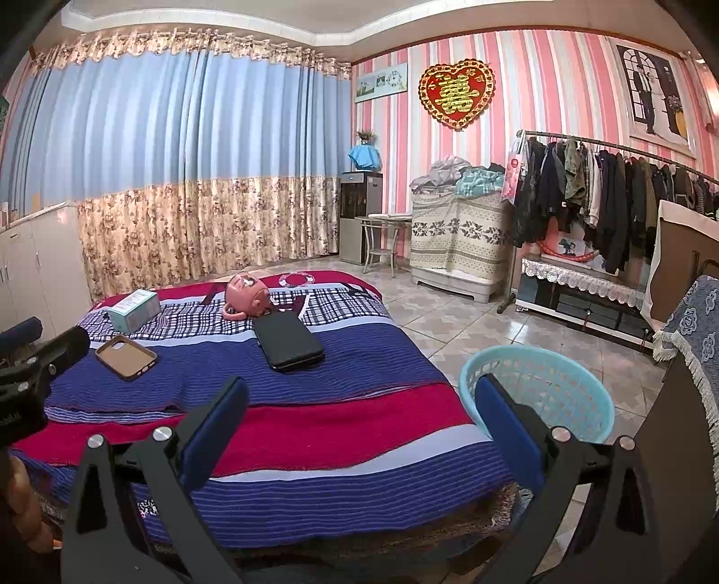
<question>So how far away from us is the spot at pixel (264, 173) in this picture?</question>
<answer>8.2 ft</answer>
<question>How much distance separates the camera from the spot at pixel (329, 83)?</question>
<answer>8.6 ft</answer>
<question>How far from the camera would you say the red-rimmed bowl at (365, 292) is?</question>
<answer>I can't see the red-rimmed bowl here.</answer>
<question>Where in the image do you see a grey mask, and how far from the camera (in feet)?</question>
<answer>I can't tell, because I don't see any grey mask.</answer>
